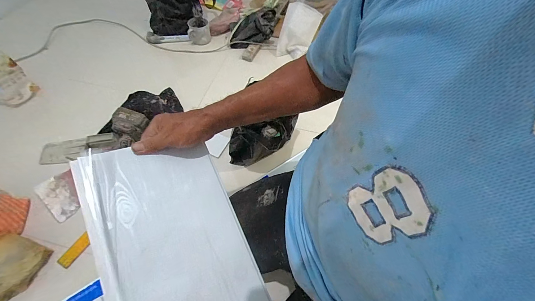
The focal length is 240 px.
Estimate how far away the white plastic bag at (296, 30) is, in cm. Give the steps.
Opposite edges: (309, 5), (292, 58)
Physical span ~ 26.6 cm
Span in the image = sqrt((309 - 292)**2 + (58 - 5)**2) = 56 px
Distance from the camera = focal length * physical span / span in the image = 240 * 26.6 / 56 = 114.0 cm
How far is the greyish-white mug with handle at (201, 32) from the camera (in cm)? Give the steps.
Opposite edges: (196, 18), (196, 45)
Physical span ~ 13.3 cm
Span in the image = 45 - 18 = 27 px
Distance from the camera = focal length * physical span / span in the image = 240 * 13.3 / 27 = 118.2 cm
